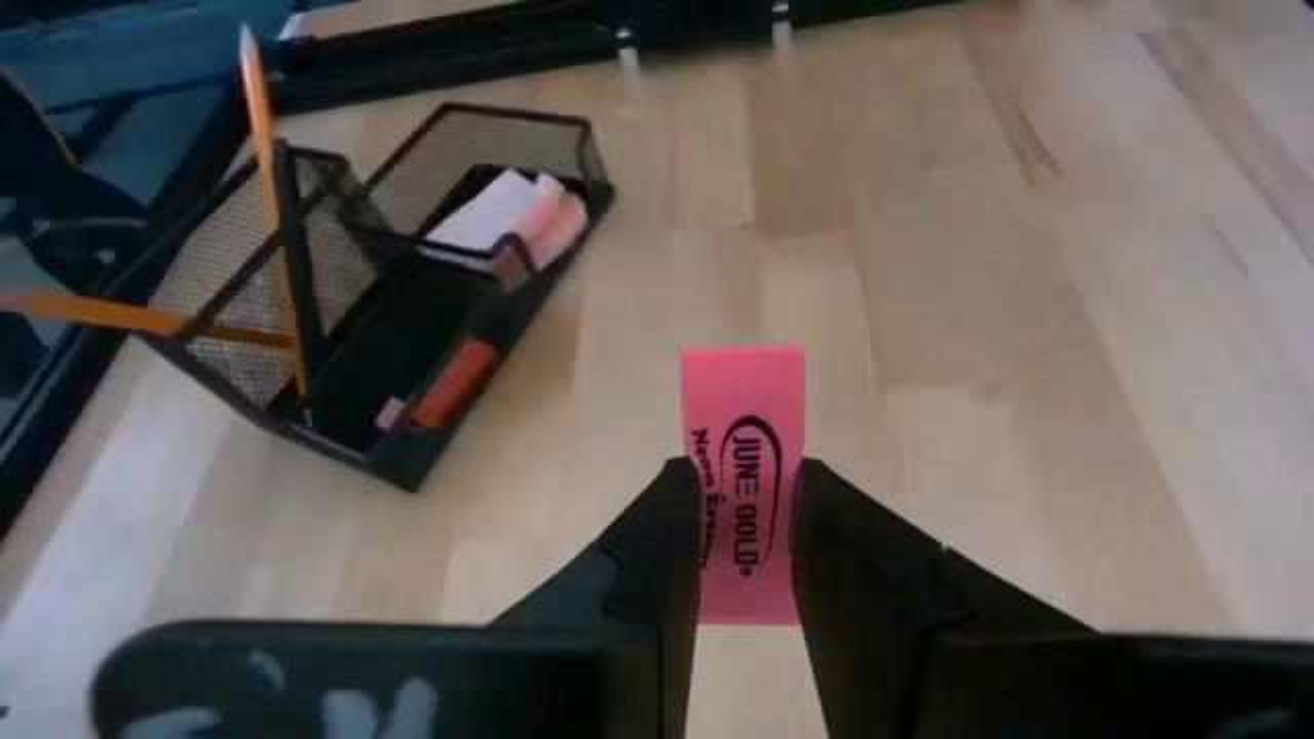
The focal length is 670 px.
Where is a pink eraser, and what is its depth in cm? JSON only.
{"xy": [742, 382], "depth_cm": 9.3}
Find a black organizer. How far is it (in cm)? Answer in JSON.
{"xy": [421, 317], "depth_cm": 33.1}
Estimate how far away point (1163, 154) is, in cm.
33.8
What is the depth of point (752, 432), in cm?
9.4
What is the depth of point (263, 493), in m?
0.313
